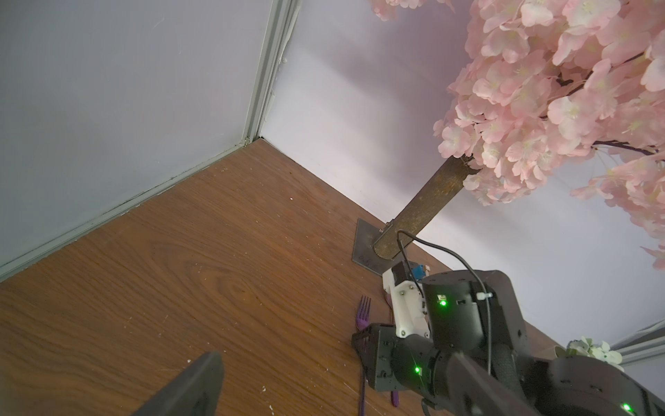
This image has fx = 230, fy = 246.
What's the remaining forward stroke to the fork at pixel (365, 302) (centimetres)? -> 27.8 cm
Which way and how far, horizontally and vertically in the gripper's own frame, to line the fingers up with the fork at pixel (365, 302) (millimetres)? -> 63 mm to the right / 238 mm down
